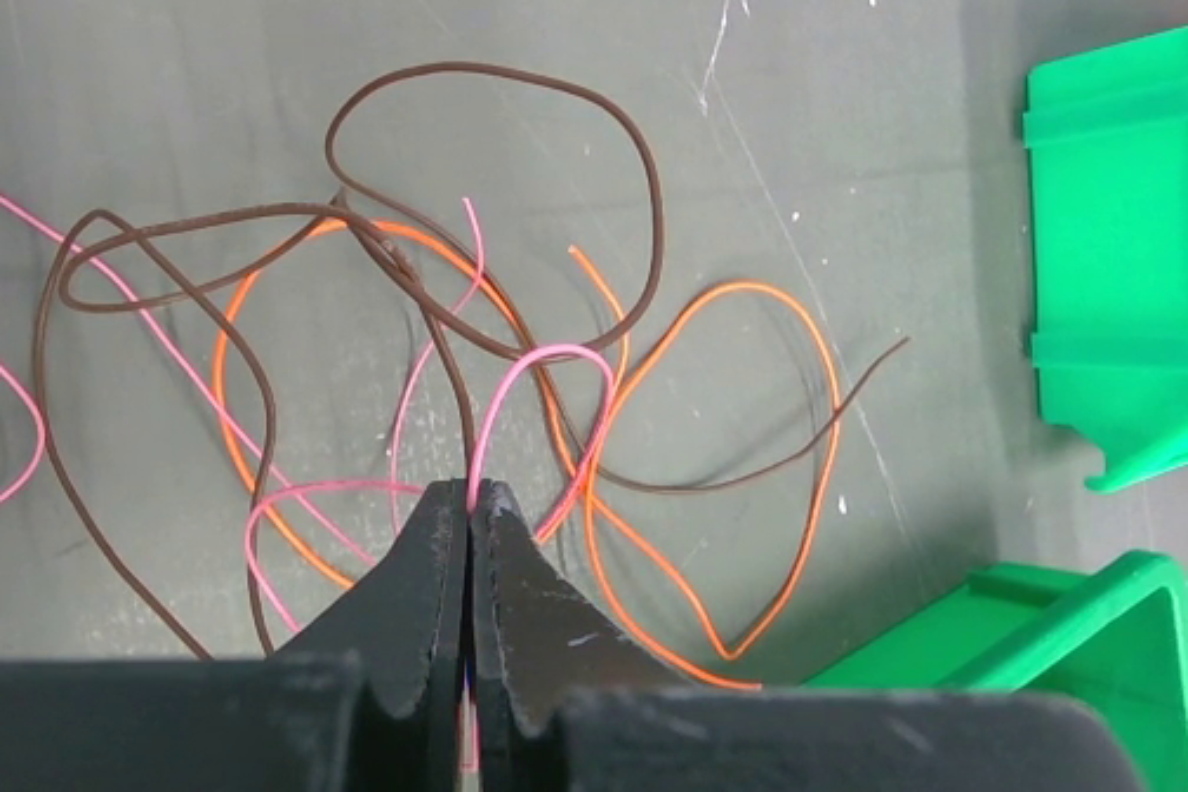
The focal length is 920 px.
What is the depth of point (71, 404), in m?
0.220
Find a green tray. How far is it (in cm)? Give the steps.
Pixel: (1116, 121)
Edges: (1114, 45), (1114, 489)
Apparent span = 489 - 45 = 444 px
True span ~ 16.8 cm
Distance from the camera = focal length * true span / apparent span = 920 * 16.8 / 444 = 34.8 cm
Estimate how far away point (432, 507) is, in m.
0.128
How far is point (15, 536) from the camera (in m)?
0.215
